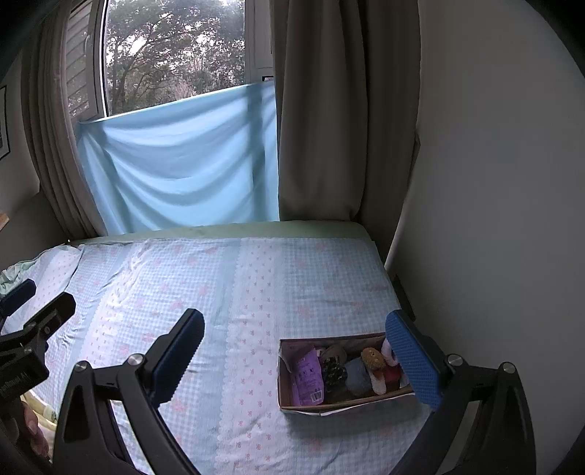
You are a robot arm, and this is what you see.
From the lens, the point at (301, 122) is about 32.1 inches away.
The 3D distance between the point at (366, 265) and the point at (115, 152) comes to 61.0 inches.
The distance between the lens and the point at (310, 363) is 21.2 inches.
Depth-wise, of the point at (286, 219) and the point at (296, 374), the nearer is the point at (296, 374).
The distance separating the point at (301, 122) and the point at (286, 219) is roughly 20.3 inches.
The point at (233, 81) sits 34.7 inches from the camera.
The real-world distance between the point at (233, 81) and the point at (310, 363) is approximately 49.3 inches.
The scene depth at the point at (366, 265) is 35.2 inches.
